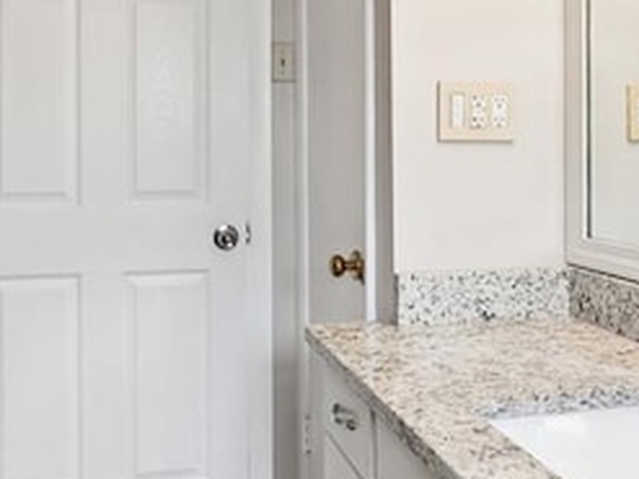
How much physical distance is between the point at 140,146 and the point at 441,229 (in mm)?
992

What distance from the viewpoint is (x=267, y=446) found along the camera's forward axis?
2335mm

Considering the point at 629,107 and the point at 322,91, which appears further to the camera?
the point at 322,91

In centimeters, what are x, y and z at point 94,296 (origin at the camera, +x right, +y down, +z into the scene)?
(-61, 14, 217)

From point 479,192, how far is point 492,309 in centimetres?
23

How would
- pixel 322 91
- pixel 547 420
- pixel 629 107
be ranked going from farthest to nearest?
1. pixel 322 91
2. pixel 629 107
3. pixel 547 420

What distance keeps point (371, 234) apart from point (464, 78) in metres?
0.37

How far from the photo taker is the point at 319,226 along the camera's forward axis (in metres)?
2.07

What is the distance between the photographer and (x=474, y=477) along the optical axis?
0.87 m

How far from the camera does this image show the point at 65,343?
217cm

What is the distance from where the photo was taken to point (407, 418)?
3.42ft

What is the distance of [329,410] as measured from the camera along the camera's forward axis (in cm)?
141

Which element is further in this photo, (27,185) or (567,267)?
(27,185)

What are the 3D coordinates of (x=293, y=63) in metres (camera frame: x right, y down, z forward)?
(-0.07, -0.52, 2.21)

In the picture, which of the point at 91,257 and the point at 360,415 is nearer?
the point at 360,415

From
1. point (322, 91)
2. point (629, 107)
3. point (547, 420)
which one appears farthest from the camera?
point (322, 91)

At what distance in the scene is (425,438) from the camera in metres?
0.97

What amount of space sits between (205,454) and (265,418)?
0.63 feet

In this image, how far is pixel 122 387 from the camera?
7.30ft

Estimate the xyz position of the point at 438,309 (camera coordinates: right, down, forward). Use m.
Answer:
(0.23, 0.13, 1.53)

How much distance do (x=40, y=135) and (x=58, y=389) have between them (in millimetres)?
689

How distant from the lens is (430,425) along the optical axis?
3.32ft

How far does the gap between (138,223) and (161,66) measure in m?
0.45
